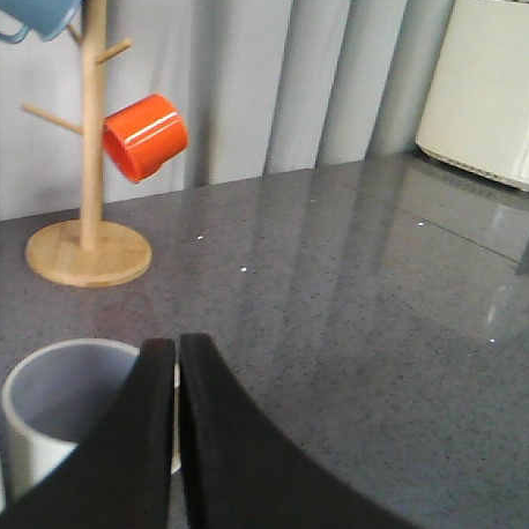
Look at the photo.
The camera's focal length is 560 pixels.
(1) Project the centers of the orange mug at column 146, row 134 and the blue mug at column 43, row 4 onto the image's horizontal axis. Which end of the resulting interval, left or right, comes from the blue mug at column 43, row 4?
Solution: left
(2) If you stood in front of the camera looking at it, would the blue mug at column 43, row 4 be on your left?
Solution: no
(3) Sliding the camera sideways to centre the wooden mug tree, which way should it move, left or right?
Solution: left
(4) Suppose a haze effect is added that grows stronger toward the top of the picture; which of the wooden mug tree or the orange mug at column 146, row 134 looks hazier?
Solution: the orange mug
